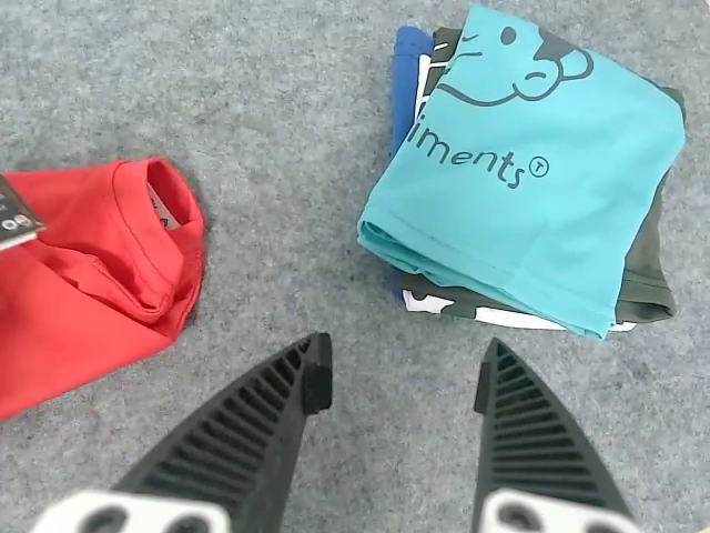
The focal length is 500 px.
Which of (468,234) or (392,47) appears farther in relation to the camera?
(392,47)

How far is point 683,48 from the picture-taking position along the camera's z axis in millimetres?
398

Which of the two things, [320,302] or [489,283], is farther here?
[320,302]

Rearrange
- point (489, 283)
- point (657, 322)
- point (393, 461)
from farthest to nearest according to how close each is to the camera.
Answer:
point (657, 322) → point (393, 461) → point (489, 283)

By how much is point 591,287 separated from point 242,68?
24.7cm

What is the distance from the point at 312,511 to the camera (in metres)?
0.272

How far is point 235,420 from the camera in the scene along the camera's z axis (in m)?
0.094

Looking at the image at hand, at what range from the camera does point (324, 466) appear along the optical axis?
0.278m

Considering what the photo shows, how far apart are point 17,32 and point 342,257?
0.240 meters

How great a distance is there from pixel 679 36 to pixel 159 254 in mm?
424

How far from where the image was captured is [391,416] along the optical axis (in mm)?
290

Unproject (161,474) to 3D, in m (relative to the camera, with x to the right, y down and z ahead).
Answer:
(-0.033, 0.033, 0.080)

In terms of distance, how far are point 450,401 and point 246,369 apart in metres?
0.121

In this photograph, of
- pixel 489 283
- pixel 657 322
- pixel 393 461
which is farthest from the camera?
pixel 657 322

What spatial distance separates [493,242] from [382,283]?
77 millimetres

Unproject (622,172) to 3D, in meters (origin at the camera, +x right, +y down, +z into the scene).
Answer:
(0.142, -0.052, 0.279)

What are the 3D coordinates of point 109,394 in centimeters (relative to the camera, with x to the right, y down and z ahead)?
(-13.6, 6.8, 26.6)

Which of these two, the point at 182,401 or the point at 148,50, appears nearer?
the point at 182,401

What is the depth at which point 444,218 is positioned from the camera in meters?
0.262

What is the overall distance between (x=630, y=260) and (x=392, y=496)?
186 millimetres

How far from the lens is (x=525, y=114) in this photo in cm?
28.6

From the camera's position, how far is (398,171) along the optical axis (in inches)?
10.70

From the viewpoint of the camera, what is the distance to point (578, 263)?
0.259 m
